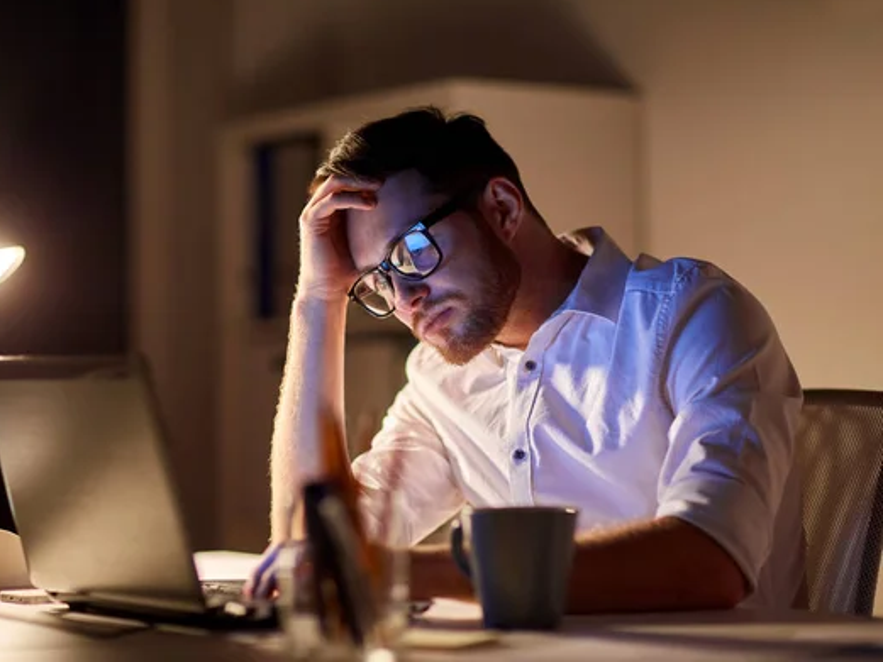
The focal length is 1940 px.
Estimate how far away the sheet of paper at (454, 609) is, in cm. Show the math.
Edges: (420, 615), (481, 616)
Actual span: about 5.1 cm
Span in pixels = sqrt((481 - 420)^2 + (616 - 615)^2) = 61 px
Depth = focal length * actual span / span in pixels = 1940 * 5.1 / 61 = 162.2 cm
